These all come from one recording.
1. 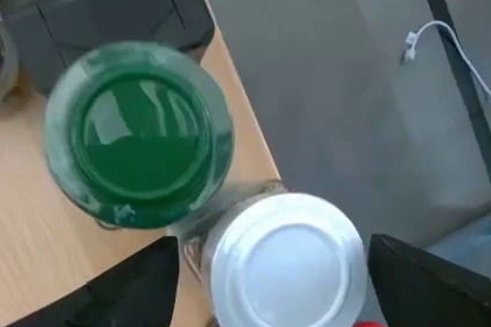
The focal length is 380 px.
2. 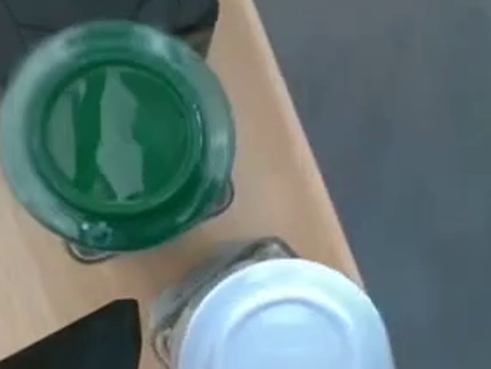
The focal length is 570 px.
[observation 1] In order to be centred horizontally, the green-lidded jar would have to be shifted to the right.
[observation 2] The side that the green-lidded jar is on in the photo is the left.
